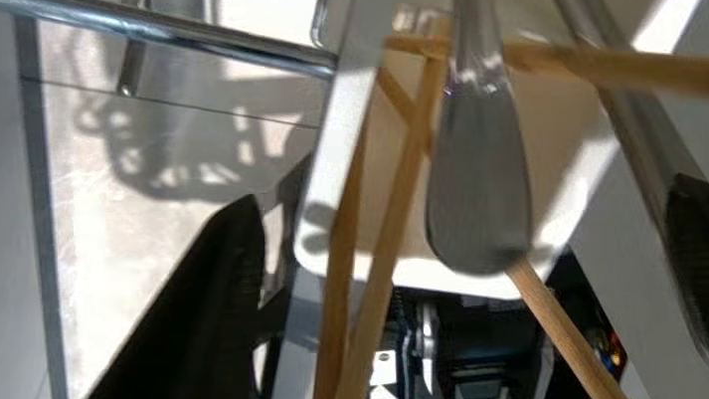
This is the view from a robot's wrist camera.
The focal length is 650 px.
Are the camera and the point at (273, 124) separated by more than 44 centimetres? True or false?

True.

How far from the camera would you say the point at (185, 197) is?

Roughly 86.3 centimetres.

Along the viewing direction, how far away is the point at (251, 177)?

Roughly 85.5 centimetres.

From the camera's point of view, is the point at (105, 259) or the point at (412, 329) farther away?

The point at (105, 259).

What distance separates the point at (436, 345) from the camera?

Roughly 75.8 centimetres.

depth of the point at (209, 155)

Roughly 82.8 centimetres.

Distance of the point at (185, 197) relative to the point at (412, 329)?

Roughly 34.5 centimetres.

